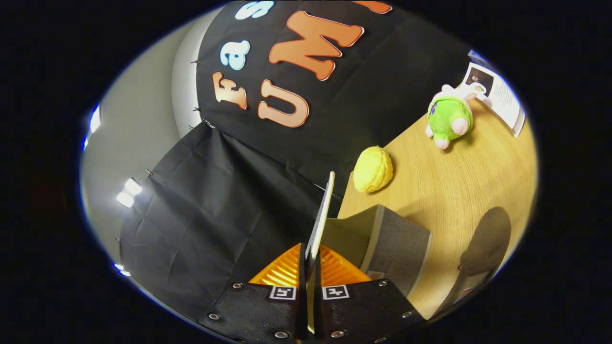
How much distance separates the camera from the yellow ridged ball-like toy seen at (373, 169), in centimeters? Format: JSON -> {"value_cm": 43.4}
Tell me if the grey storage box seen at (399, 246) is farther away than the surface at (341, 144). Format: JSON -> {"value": false}
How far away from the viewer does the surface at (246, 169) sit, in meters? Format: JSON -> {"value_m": 1.017}
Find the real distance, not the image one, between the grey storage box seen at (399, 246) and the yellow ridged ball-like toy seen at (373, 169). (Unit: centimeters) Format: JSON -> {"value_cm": 31.0}
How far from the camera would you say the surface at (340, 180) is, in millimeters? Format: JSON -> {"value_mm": 1022}
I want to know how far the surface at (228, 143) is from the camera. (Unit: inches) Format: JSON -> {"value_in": 42.9}
